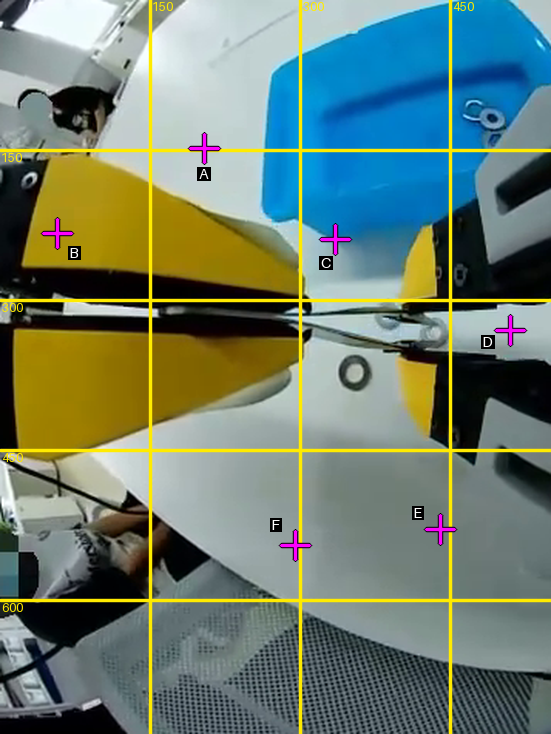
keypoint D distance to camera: 4.8 in
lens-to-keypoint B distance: 1.5 in
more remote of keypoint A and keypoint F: keypoint A
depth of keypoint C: 7.3 in
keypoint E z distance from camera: 5.4 in
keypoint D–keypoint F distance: 7.0 in
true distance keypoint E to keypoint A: 14.9 in
